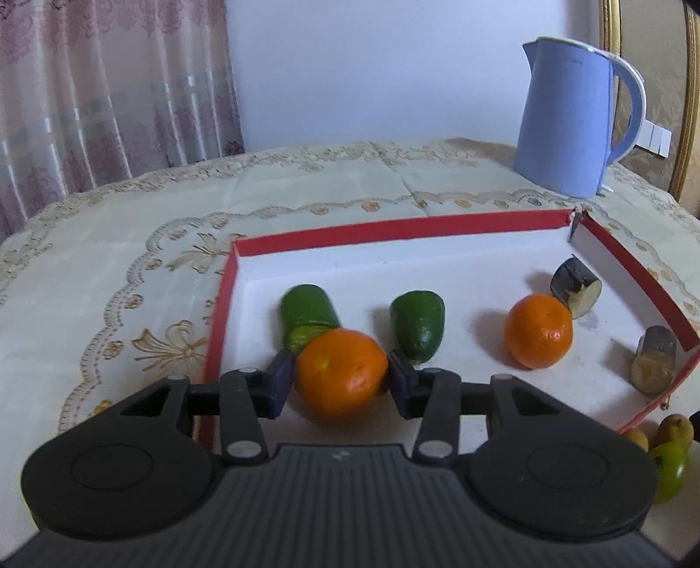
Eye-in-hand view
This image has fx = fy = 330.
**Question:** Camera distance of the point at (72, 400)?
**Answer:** Approximately 0.15 meters.

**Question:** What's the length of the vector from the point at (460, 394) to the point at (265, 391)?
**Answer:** Close to 0.06 meters.

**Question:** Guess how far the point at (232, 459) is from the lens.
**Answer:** About 0.06 meters.

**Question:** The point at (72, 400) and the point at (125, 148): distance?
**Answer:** The distance is about 0.81 meters.

